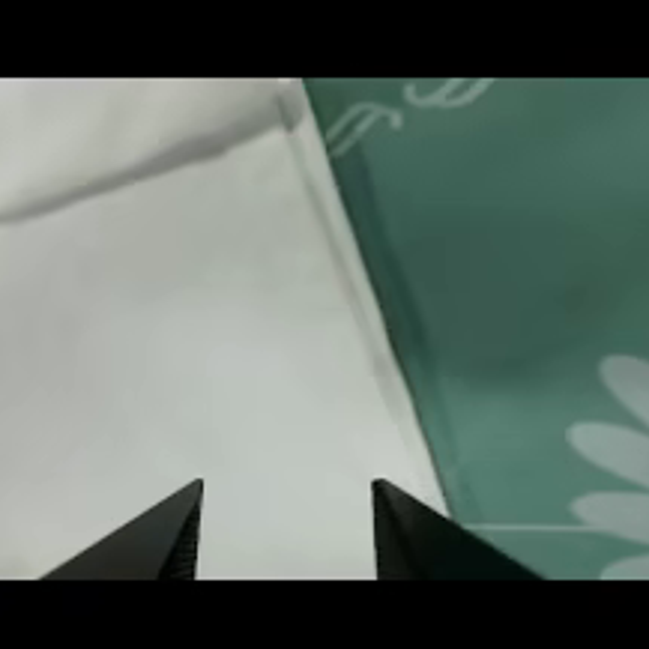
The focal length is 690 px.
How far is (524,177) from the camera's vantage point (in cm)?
16.1

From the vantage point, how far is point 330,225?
0.633 feet

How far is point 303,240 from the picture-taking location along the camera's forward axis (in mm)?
200

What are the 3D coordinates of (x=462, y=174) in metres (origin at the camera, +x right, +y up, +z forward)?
(0.033, 0.035, 0.168)

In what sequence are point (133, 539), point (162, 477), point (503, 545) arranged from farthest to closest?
point (162, 477), point (503, 545), point (133, 539)

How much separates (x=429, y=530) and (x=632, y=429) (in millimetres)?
57

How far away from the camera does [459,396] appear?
192 mm

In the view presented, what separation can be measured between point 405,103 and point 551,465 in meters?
0.101

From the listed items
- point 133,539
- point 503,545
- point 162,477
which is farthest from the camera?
point 162,477

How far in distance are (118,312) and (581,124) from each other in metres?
0.176

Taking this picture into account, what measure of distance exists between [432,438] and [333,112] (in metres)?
0.096

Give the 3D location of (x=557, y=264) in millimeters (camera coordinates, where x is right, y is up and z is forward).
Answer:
(54, 14, 164)

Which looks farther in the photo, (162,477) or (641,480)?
(162,477)

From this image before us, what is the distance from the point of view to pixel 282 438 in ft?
0.776

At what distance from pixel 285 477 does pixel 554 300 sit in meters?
0.119

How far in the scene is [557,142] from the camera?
155 millimetres

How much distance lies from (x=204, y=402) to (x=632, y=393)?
0.146 m

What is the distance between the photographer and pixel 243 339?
22.8 cm

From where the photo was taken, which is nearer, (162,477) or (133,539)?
(133,539)

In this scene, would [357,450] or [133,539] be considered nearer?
[133,539]

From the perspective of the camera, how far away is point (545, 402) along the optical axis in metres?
0.179

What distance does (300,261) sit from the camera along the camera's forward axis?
204 mm

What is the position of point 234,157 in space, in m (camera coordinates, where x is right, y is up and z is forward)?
(-0.026, 0.049, 0.202)
